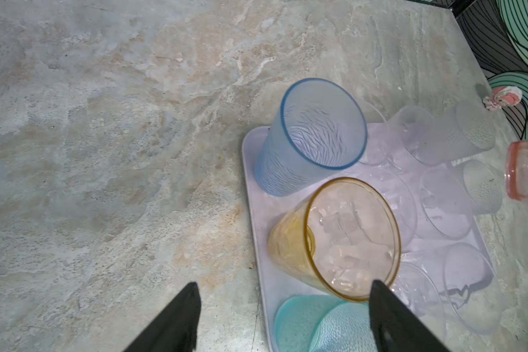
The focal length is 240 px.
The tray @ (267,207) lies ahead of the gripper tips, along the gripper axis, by 18.5 cm.
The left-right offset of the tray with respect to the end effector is 2.0 cm left.
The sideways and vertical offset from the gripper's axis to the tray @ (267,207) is 2.0 cm left and 10.6 cm down.
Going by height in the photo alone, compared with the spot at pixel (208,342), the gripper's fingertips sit higher.
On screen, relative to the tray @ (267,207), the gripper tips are lower.
